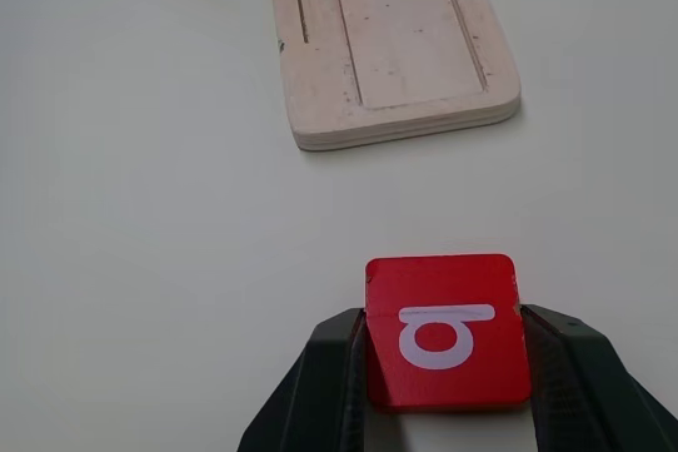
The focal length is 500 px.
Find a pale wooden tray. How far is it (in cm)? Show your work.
Position in the image: (390, 56)
Edge pixels: (282, 65), (503, 37)
Size in pixels = √((503 − 282)² + (65 − 37)²) = 223 px
True size ≈ 5.8 cm
Depth = focal length × true size / size in pixels = 500 × 5.8 / 223 = 13.0 cm
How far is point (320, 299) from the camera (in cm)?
11.1
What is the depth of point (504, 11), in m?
0.145
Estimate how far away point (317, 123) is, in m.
0.120
